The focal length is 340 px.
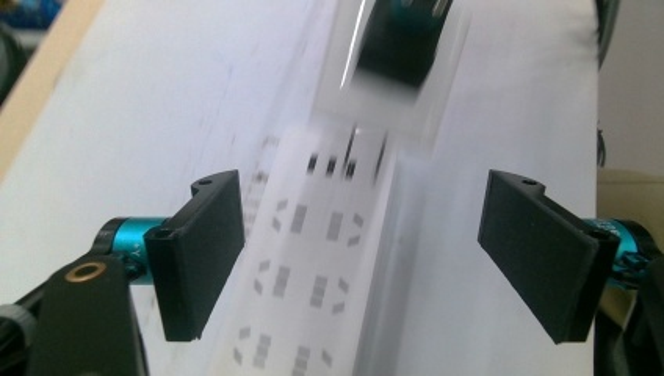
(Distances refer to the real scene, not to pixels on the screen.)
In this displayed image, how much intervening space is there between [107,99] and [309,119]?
0.216 m

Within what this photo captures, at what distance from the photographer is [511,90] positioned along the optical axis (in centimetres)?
26.3

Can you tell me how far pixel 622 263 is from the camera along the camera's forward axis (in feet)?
0.249

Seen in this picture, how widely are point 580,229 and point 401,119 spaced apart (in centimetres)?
20.8

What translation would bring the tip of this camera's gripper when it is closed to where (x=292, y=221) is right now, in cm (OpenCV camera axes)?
(-3.7, 1.5, 11.5)

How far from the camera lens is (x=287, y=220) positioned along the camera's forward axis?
23.0 cm

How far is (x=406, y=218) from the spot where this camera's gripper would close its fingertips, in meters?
0.139

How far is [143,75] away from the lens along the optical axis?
341 millimetres

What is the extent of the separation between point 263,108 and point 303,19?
0.103 metres

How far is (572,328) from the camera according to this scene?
0.075 metres

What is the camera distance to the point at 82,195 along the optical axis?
11.99 inches

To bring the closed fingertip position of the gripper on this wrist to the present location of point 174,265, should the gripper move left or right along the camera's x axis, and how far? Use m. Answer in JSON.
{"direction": "left", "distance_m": 0.043}

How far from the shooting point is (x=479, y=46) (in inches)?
11.07

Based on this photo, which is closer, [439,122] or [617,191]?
[439,122]

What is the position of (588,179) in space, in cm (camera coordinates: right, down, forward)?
(17.5, -0.6, 23.1)

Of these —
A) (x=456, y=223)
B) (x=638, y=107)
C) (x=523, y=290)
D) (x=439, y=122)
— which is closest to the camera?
(x=523, y=290)

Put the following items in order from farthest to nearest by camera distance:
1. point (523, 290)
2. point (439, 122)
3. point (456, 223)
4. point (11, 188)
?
1. point (11, 188)
2. point (439, 122)
3. point (456, 223)
4. point (523, 290)

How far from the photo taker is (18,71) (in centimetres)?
70.4

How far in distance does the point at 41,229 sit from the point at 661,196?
0.570m

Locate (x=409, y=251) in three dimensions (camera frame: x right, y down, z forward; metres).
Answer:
(0.054, 0.044, 0.236)

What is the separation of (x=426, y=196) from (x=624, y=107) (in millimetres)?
909

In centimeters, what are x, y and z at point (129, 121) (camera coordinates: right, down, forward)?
(-19.5, -6.4, 32.4)

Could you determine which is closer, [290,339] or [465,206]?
[290,339]

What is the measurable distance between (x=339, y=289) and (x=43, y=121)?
0.355 meters

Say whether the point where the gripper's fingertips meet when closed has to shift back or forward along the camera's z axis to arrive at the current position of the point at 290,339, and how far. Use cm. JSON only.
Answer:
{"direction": "forward", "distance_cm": 9.0}

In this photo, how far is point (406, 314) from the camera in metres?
0.223

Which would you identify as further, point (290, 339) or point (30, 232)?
point (30, 232)
